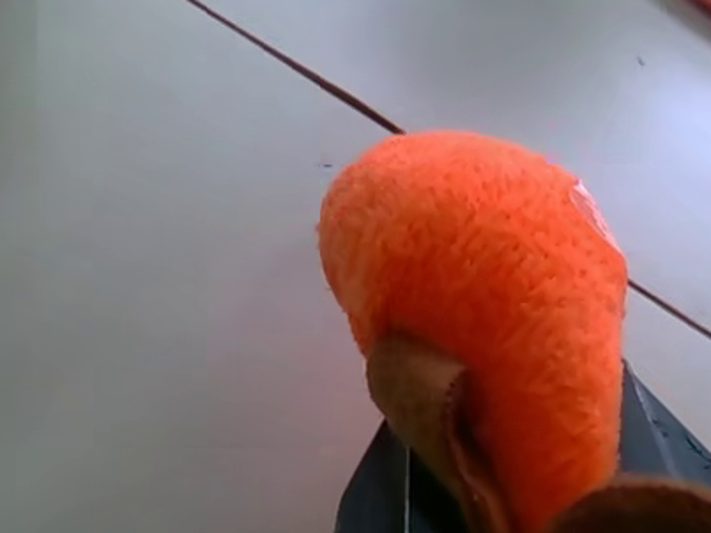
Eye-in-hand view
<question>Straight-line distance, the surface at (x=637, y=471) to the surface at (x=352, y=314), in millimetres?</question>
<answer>I'd say 37 mm.</answer>
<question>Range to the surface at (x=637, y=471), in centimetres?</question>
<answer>Looks like 6.2 cm.</answer>
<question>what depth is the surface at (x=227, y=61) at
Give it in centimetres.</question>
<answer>Estimated at 19.3 cm.</answer>
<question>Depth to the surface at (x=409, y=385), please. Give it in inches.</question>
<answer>It's about 2.7 in away.</answer>
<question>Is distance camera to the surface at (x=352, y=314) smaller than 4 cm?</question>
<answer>no</answer>
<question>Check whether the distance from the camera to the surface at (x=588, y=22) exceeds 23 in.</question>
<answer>no</answer>
